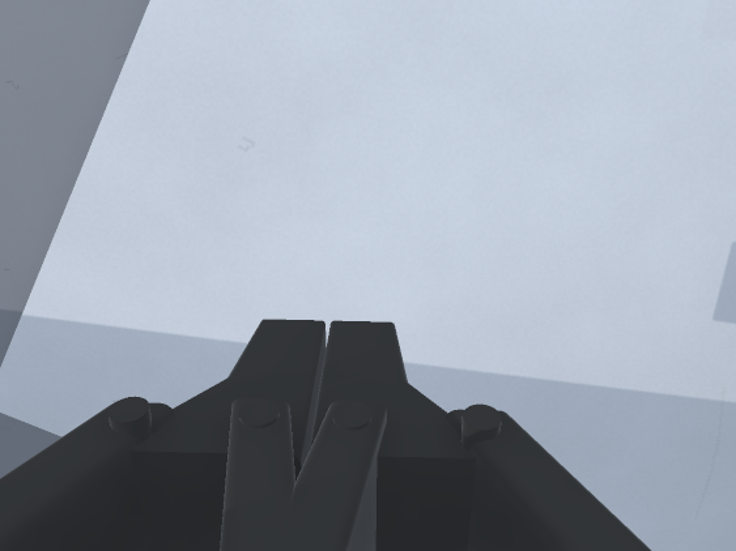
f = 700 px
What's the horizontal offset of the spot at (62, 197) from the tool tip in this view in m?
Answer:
Left by 0.064 m
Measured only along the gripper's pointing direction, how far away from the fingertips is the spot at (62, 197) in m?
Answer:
About 0.054 m
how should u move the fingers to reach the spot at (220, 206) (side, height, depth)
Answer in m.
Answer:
Left by 0.029 m, up by 0.005 m and forward by 0.053 m
